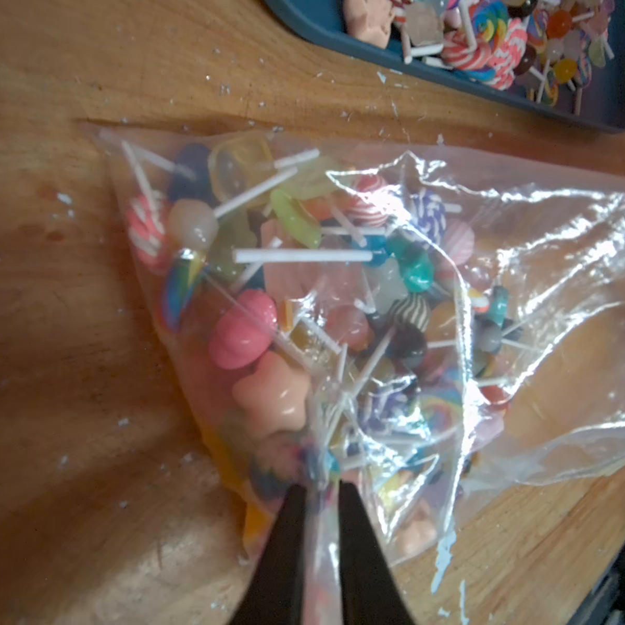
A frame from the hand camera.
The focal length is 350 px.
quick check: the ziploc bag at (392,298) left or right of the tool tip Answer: right
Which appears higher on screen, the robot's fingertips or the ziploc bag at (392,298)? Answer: the ziploc bag at (392,298)
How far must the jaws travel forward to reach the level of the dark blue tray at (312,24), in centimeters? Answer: 10 centimeters
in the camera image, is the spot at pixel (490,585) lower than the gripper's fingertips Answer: yes
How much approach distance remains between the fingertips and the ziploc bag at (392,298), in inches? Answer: 2 inches
